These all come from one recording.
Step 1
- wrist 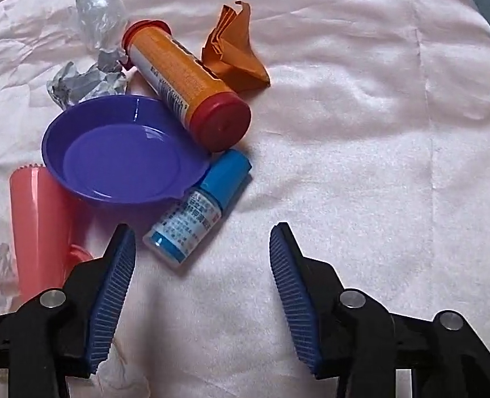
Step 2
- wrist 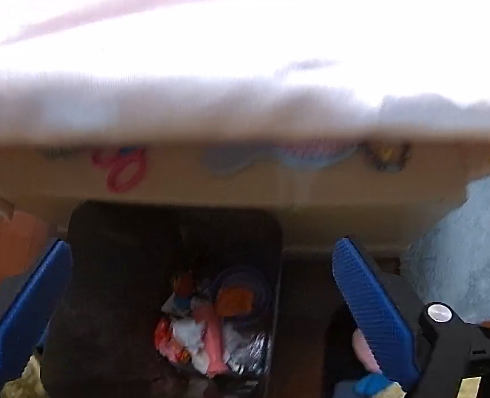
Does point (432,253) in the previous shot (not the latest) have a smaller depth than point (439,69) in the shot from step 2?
no
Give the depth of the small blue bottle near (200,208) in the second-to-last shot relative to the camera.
5.5 inches
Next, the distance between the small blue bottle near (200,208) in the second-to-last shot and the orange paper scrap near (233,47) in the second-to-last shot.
3.4 inches
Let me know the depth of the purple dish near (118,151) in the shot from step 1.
5.7 inches
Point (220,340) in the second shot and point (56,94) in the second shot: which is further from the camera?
point (220,340) in the second shot
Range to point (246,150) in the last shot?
11.2 inches
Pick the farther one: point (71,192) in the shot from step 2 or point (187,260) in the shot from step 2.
point (187,260) in the shot from step 2
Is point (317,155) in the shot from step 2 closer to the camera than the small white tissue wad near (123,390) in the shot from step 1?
no
